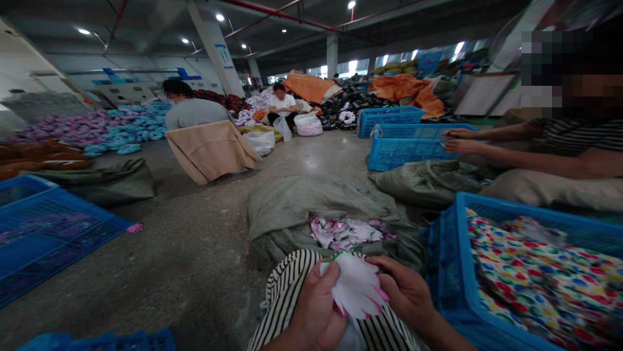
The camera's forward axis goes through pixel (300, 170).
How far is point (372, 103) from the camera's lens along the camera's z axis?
2705 millimetres

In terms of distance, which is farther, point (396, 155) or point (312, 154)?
point (312, 154)

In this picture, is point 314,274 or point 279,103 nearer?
point 314,274

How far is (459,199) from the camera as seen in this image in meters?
0.534

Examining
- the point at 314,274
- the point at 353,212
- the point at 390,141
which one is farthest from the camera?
the point at 390,141

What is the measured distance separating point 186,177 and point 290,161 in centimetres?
111.1

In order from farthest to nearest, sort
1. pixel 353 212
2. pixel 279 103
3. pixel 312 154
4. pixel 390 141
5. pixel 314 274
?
pixel 279 103
pixel 312 154
pixel 390 141
pixel 353 212
pixel 314 274

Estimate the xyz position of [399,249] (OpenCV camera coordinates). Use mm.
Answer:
(408, 434, 616)

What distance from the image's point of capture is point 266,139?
6.004 feet

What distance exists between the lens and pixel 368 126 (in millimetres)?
2026

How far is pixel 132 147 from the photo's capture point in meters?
2.399

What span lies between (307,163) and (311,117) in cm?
124.5

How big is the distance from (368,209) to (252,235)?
57.3 centimetres

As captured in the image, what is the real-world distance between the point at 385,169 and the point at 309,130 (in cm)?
138.0

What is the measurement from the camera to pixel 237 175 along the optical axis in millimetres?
1483

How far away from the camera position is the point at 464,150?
2.060 ft

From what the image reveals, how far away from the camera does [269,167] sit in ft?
5.230

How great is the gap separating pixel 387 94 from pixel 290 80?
6.211 ft

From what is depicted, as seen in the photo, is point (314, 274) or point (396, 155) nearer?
point (314, 274)

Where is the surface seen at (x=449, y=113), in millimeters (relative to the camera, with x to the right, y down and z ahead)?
(2466, -1255, 2459)

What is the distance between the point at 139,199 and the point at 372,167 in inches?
80.57

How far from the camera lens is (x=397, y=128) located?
1.446 metres

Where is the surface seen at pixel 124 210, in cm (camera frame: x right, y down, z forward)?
(-141.3, 41.5, 118.3)
